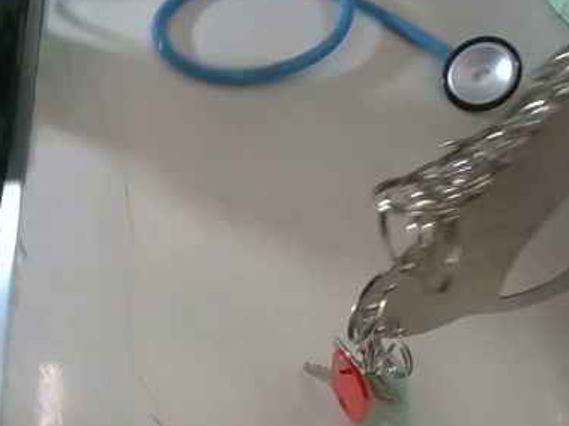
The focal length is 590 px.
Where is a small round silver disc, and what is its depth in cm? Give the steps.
Location: (481, 72)
Opposite edges: (445, 74), (520, 74)
Size in pixels = 520 - 445 = 75 px
Real size: about 4.3 cm
Depth = focal length * real size / size in pixels = 590 * 4.3 / 75 = 33.8 cm
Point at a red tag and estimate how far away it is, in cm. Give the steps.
Location: (349, 381)
Opposite edges: (335, 352), (364, 418)
Size in pixels = sqrt((364 - 335)^2 + (418 - 352)^2) = 72 px
Real size: about 3.0 cm
Depth = focal length * real size / size in pixels = 590 * 3.0 / 72 = 24.6 cm
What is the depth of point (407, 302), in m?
0.17
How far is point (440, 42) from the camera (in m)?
0.37
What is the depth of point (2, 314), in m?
0.27
